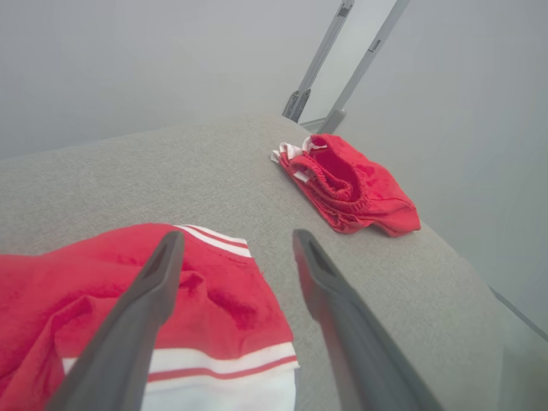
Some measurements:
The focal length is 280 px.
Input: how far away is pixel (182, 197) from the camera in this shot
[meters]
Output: 0.273 meters.
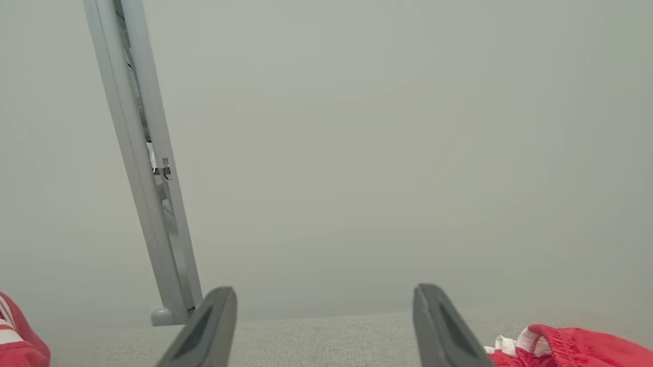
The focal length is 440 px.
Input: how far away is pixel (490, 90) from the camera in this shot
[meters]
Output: 0.667 meters.
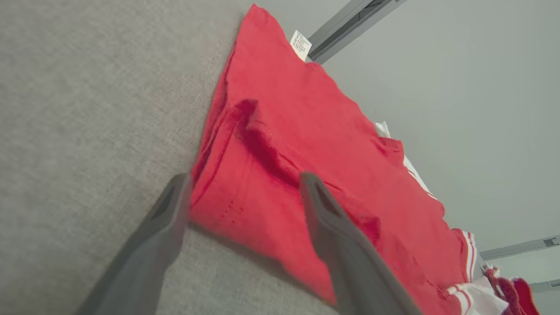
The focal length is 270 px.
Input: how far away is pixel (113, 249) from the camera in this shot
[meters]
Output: 0.095 meters.
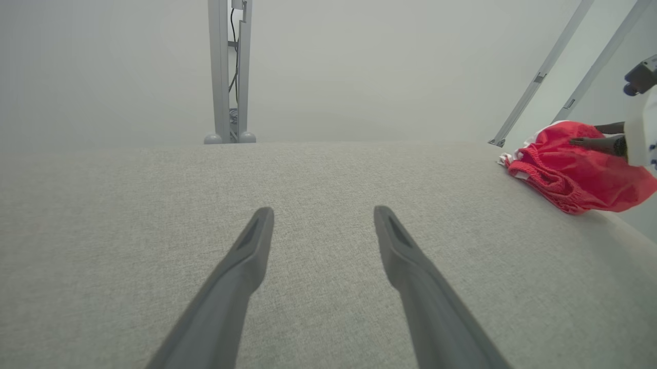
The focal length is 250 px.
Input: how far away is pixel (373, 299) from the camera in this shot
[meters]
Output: 0.175 meters.
